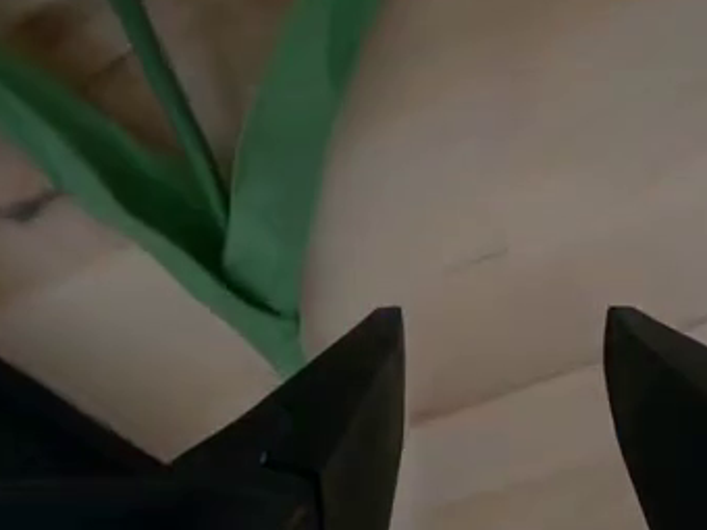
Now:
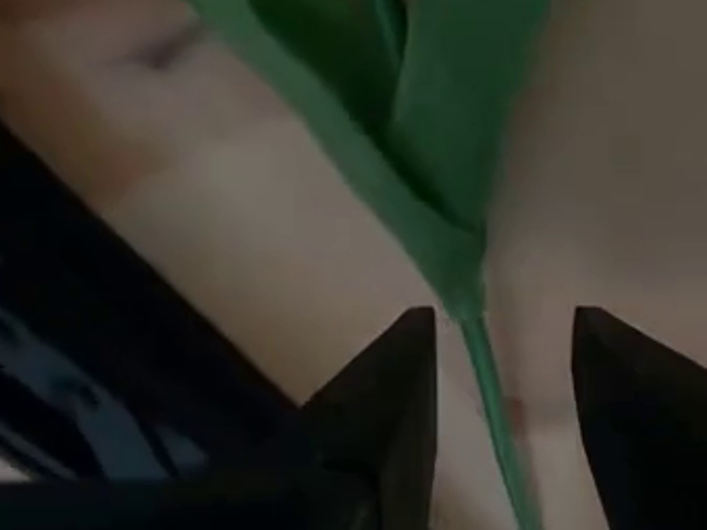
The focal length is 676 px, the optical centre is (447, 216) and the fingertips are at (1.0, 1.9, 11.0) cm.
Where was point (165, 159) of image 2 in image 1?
[26, 284]
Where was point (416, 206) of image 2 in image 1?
[250, 311]
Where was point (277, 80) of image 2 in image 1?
[131, 231]
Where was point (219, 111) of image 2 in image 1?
[76, 247]
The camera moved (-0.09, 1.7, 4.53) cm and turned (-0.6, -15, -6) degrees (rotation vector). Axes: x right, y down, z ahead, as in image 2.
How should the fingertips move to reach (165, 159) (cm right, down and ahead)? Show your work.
In image 1: (26, 284)
Lens distortion: small
Corrected for the turn = (26, 284) rotated by (0.6, 15, 6) degrees = (238, 239)
Shift in y = 239 − 159 = 80 px
Pixels from centre = 239 − 216 = 23 px
Depth = (focal length × move down − pixels from centre × move ahead) ÷ shift = (676 × 1.7 − 23 × 4.53) ÷ 80 = (1149.2 − 104.19) ÷ 80 = 1045.01 ÷ 80 = 13.1 cm
Right of the camera = (x − centre x) × depth ÷ focal length = (165 − 447) × 13.1 ÷ 676 = -5.5 cm
Down from the camera = (y − centre y) × depth ÷ focal length = (159 − 216) × 13.1 ÷ 676 = -1.1 cm
Offset = (right, down, depth) − fingertips = (-5.5, -1.1, 13.1) − (1.0, 1.9, 11.0) = (-6.5, -3.0, 2.1) cm
Between the fingers? no
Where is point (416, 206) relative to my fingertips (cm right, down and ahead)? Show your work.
In image 1: (250, 311)
Lens distortion: small
Corrected for the turn = (250, 311) rotated by (0.6, 15, 6) degrees = (424, 289)
Shift in y = 289 − 206 = 83 px
Pixels from centre = 289 − 216 = 73 px
Depth = (focal length × move down − pixels from centre × move ahead) ÷ shift = (676 × 1.7 − 73 × 4.53) ÷ 83 = (1149.2 − 330.69) ÷ 83 = 818.51 ÷ 83 = 9.9 cm
Right of the camera = (x − centre x) × depth ÷ focal length = (416 − 447) × 9.9 ÷ 676 = -0.5 cm
Down from the camera = (y − centre y) × depth ÷ focal length = (206 − 216) × 9.9 ÷ 676 = -0.1 cm
Offset = (right, down, depth) − fingertips = (-0.5, -0.1, 9.9) − (1.0, 1.9, 11.0) = (-1.5, -2.0, -1.1) cm
Between the fingers? no
